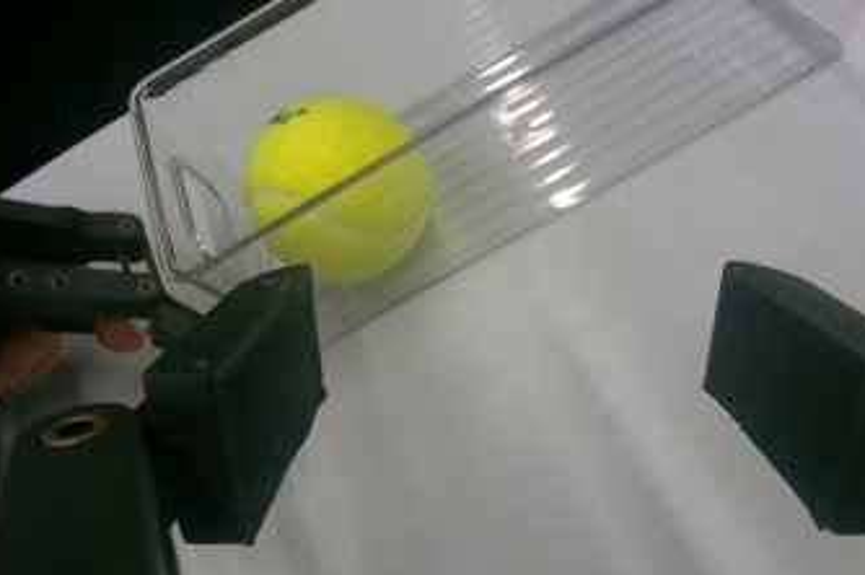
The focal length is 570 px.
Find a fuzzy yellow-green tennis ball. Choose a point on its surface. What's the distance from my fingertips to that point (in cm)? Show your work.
Where the fingertips would meet: pixel (520, 343), depth: about 11.2 cm
Fuzzy yellow-green tennis ball: pixel (332, 135), depth: about 18.8 cm
Forward = object depth - fingertip depth = 18.8 - 11.2 = 7.6 cm
Right of the fingertips: about -5.7 cm
Down from the fingertips: about -6.5 cm
Straight-line distance = sqrt(forward^2 + right^2 + down^2) = sqrt(7.6^2 + (-5.7)^2 + (-6.5)^2) = 11.5 cm
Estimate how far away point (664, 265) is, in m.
0.207
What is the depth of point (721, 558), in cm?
16.5
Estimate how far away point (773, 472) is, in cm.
17.0
